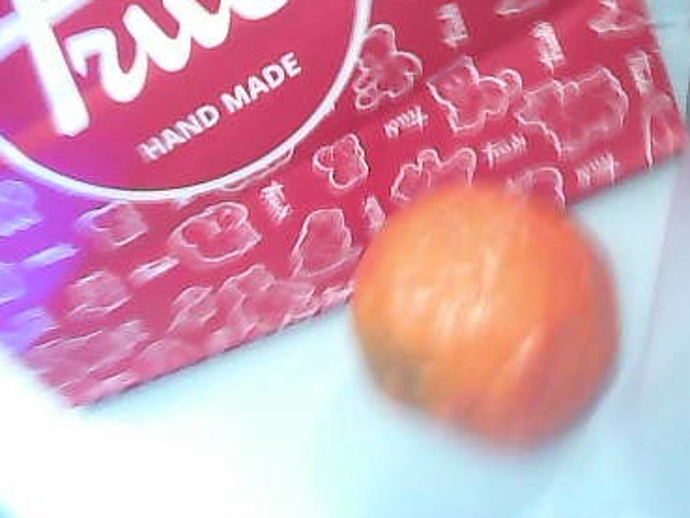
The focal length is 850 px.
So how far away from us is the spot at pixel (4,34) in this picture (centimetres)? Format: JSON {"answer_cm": 22.7}
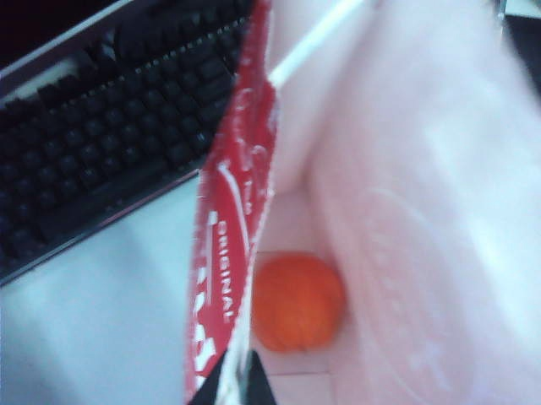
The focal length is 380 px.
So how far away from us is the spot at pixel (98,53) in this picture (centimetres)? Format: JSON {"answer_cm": 37.4}
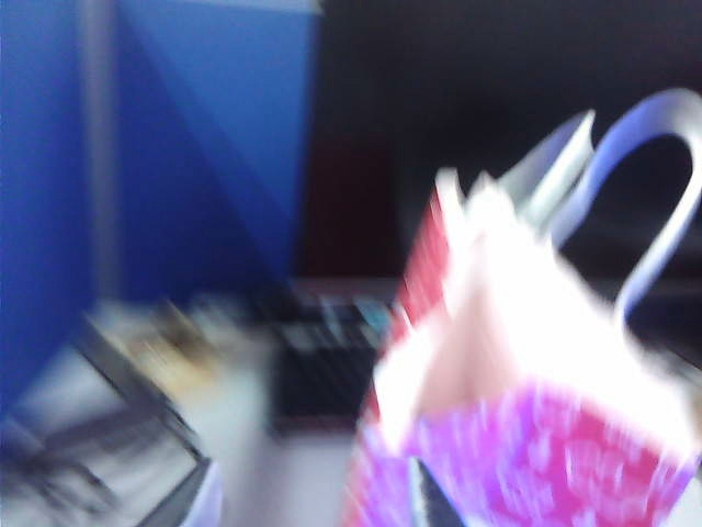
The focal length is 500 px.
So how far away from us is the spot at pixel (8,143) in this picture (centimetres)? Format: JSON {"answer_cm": 39.8}
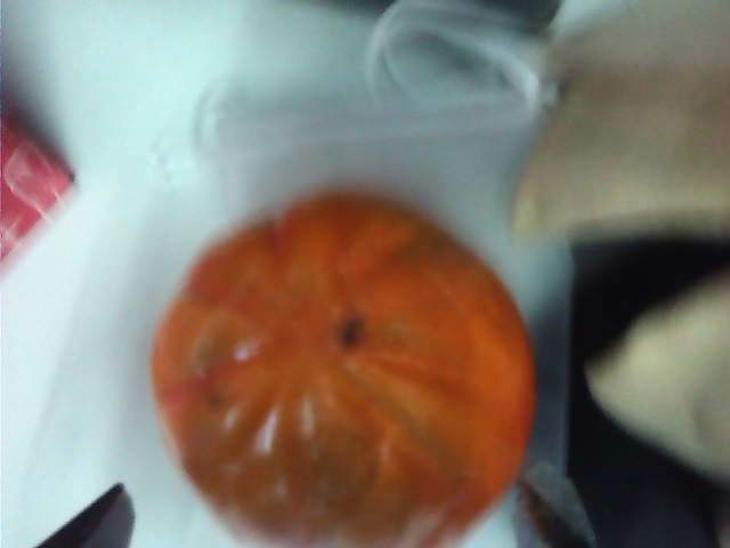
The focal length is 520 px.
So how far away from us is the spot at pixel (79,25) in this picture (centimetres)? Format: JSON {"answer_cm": 17.2}
